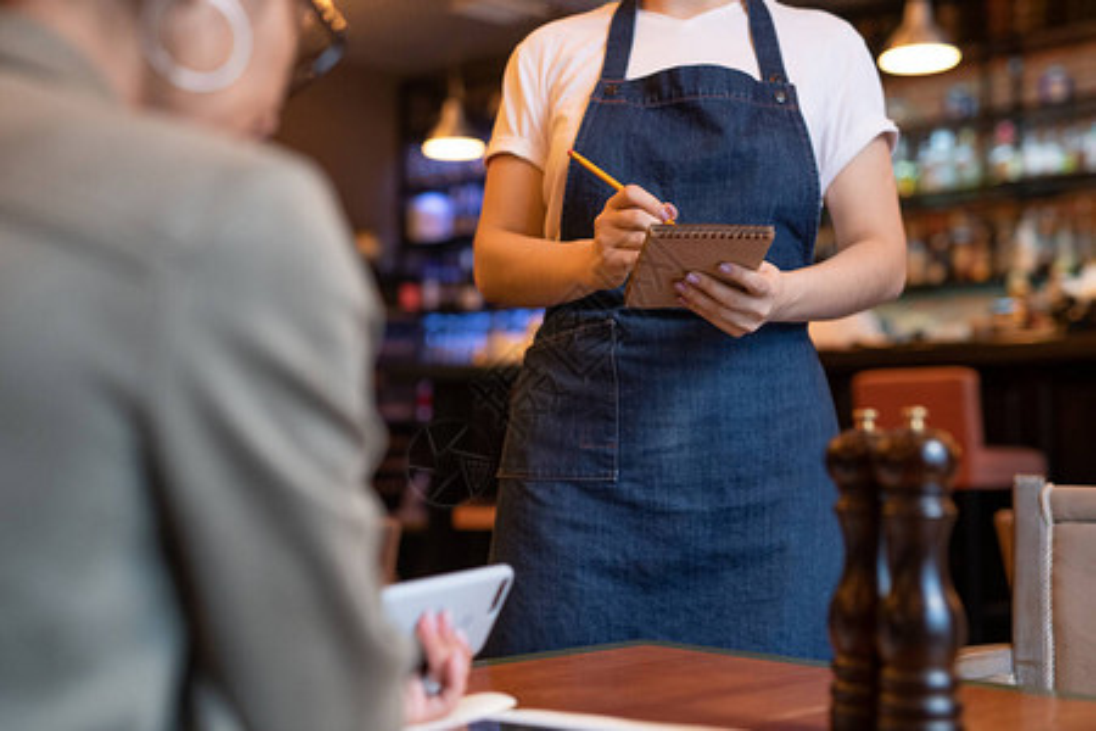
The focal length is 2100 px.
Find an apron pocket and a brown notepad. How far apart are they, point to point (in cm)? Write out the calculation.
Apron pocket: pixel (566, 408), depth: about 245.1 cm
Brown notepad: pixel (690, 257), depth: about 228.2 cm
Difference across the image: about 21.4 cm
Depth difference = 245.1 - 228.2 = 16.9 cm
Total distance = sqrt(difference across the image^2 + depth difference^2) = sqrt(21.4^2 + 16.9^2) = 27.3 cm
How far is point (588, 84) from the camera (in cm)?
256.9
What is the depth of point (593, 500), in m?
2.39
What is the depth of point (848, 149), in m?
2.50
